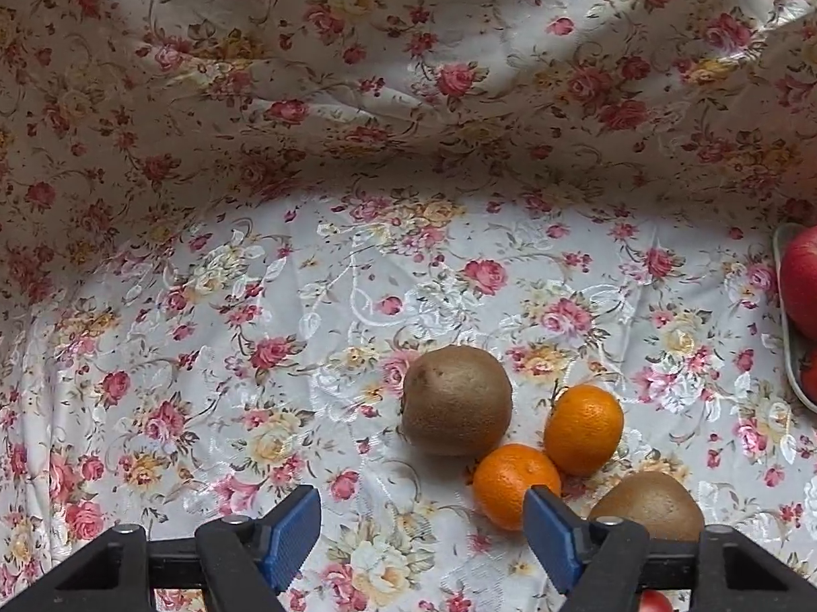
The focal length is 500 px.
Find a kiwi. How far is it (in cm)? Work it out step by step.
Location: (458, 391)
Opposite edges: (402, 400), (511, 400)
Span in pixels = 511 - 402 = 109 px
Physical span: about 5.1 cm
Depth = focal length * physical span / span in pixels = 500 * 5.1 / 109 = 23.4 cm
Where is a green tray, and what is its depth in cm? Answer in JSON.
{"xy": [798, 345], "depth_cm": 25.4}
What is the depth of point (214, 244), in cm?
32.0
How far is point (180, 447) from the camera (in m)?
0.26
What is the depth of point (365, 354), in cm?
27.6
